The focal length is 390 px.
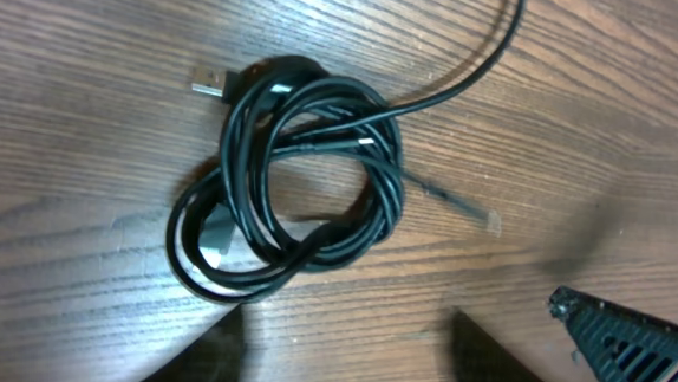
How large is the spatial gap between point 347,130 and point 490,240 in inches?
5.57

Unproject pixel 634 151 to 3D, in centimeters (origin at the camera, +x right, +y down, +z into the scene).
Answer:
(22.3, -2.9, 27.8)

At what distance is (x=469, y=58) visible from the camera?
21.2 centimetres

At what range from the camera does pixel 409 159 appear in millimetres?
224

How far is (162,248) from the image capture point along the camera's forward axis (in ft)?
0.660

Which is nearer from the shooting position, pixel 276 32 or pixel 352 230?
pixel 276 32

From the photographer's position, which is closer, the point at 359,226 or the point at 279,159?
the point at 279,159

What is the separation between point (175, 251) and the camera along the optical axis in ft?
0.650

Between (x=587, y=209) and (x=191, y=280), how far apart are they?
0.926 ft

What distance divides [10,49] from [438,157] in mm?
207

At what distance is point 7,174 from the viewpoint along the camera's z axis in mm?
170

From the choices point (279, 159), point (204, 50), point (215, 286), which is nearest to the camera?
point (204, 50)

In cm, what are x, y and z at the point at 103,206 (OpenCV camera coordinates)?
(-11.2, 0.7, 18.5)

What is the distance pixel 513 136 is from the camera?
240mm

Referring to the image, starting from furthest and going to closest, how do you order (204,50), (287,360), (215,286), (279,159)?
(287,360), (215,286), (279,159), (204,50)

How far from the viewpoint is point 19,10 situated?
151 mm

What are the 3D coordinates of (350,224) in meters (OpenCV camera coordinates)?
(0.007, 0.019, 0.226)

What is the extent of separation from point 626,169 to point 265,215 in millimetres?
274

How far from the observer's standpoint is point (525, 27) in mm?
215

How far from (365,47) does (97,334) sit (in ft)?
0.674

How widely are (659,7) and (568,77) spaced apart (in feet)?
0.255

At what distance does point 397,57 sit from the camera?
0.655 ft

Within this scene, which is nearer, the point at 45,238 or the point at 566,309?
the point at 45,238
